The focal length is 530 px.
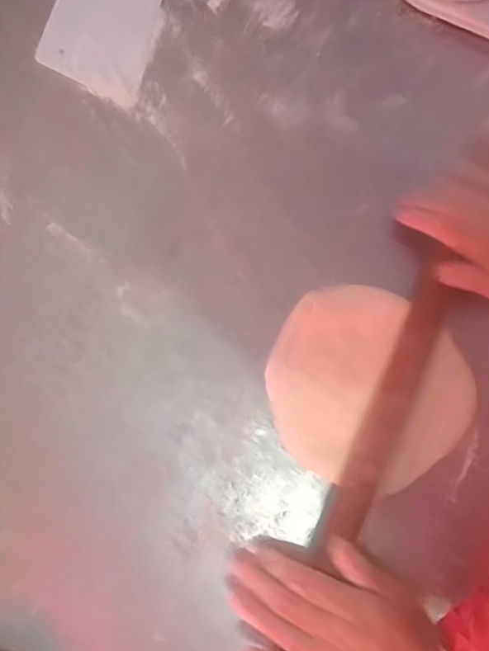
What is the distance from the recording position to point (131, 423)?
1.558 ft

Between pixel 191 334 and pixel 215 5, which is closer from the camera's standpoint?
pixel 191 334

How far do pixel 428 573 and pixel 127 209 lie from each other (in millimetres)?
411

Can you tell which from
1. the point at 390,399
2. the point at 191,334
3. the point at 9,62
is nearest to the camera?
the point at 390,399

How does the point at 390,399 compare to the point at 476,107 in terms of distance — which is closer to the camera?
the point at 390,399

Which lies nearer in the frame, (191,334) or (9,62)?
(191,334)

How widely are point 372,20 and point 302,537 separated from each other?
1.658ft

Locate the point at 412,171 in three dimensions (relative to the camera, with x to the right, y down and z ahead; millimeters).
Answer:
(165, -152, 511)

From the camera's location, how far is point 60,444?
1.556ft

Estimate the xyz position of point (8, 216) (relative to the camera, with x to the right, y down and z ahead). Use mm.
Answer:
(-224, -104, 513)

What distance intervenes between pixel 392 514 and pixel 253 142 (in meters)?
0.364

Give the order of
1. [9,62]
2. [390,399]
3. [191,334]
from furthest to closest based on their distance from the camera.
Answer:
1. [9,62]
2. [191,334]
3. [390,399]

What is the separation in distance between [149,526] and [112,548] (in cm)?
3.5

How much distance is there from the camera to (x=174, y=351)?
482 mm

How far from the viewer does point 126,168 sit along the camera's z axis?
0.516 m

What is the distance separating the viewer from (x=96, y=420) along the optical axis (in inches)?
18.75

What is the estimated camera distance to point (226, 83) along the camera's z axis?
52.4 centimetres

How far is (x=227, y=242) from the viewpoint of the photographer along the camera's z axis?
50.6 cm

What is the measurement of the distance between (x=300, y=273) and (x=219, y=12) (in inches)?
11.52

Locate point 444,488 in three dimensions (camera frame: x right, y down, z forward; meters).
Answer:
(0.169, 0.137, 0.448)

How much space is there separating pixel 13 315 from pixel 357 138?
0.369m

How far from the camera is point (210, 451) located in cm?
46.8

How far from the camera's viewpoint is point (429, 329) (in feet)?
1.438
